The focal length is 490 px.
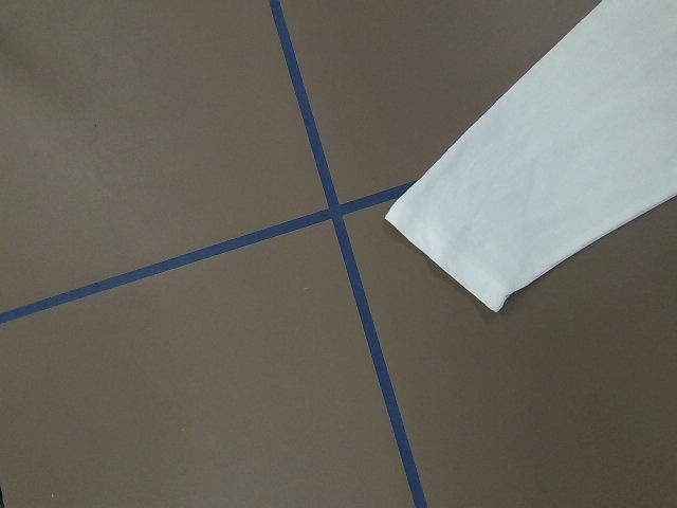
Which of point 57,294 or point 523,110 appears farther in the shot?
point 57,294

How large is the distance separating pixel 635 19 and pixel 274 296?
0.397 m

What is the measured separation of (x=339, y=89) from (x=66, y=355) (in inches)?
14.48

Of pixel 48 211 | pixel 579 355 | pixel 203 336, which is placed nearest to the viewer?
pixel 579 355

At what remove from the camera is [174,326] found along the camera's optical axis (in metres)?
0.465

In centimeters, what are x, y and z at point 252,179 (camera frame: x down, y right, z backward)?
(-7.3, -8.2, -46.4)

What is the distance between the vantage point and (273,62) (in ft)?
1.541

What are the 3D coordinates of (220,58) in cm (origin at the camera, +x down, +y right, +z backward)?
(-19.3, -11.5, -47.9)

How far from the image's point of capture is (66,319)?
48.4 centimetres

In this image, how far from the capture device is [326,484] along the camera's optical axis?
0.432 metres

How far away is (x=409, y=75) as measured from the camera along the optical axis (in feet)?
1.469

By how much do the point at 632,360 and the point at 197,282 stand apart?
383mm

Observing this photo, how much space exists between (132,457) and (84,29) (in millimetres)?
432

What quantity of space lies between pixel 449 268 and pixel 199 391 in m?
0.254

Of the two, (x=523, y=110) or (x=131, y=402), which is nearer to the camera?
(x=523, y=110)

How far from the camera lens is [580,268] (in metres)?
0.412

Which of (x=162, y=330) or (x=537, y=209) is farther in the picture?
(x=162, y=330)

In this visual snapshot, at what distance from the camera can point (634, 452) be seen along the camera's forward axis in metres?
0.395

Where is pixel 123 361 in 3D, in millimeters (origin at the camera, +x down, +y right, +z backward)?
(100, -206, -471)

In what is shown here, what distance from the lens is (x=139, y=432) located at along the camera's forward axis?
0.463m

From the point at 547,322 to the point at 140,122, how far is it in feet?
1.389

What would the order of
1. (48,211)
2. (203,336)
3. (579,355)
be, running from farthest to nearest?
(48,211)
(203,336)
(579,355)

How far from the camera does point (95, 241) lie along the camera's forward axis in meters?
0.485
